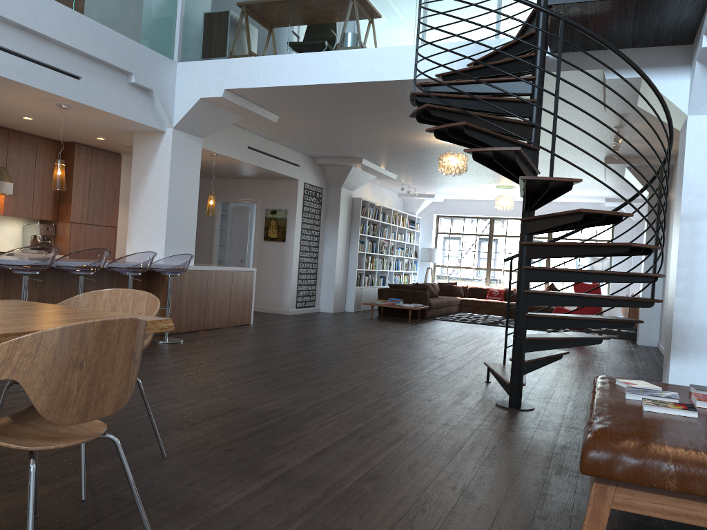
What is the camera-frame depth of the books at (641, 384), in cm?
346.5
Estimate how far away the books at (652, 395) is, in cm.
315.1
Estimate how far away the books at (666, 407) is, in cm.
288.4
